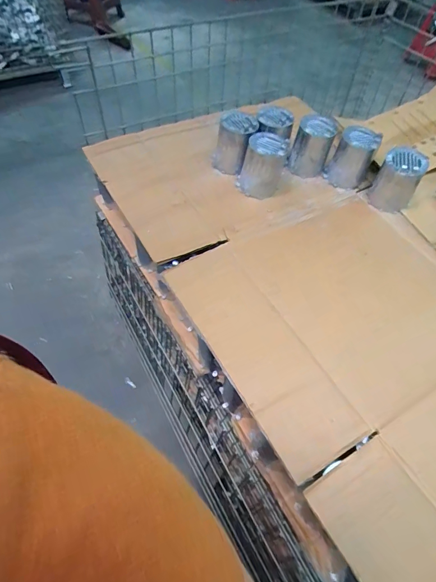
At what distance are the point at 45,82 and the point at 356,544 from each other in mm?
2432

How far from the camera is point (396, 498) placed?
0.515 meters

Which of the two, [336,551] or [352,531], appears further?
[336,551]

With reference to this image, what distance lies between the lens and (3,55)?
200.1cm

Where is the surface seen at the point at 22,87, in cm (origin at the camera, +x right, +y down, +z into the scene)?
(-112.6, -117.4, 213.1)

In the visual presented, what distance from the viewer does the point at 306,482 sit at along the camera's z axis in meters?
0.509

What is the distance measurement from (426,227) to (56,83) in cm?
219.3

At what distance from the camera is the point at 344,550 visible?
0.473 metres

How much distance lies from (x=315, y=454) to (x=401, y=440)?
13.9cm

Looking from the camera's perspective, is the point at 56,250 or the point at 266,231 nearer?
the point at 266,231

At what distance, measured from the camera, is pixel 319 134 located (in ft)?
2.692

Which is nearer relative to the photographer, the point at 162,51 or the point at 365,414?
the point at 365,414

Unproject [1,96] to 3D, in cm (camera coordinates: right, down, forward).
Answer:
(-124.3, -111.7, 212.6)

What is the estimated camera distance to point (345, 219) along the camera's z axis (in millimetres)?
820

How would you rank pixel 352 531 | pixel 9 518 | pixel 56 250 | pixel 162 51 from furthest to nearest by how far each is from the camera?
pixel 56 250 > pixel 162 51 > pixel 352 531 > pixel 9 518

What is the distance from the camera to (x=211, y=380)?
2.512ft

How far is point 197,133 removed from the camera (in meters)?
0.941

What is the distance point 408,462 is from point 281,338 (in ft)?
0.850

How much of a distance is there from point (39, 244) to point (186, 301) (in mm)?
1274

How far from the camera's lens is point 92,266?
5.370 ft

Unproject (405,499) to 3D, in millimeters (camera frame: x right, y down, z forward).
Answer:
(261, 290, 514)

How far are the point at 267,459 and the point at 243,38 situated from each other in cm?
98.8

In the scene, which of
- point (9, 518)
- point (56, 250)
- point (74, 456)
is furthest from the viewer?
point (56, 250)
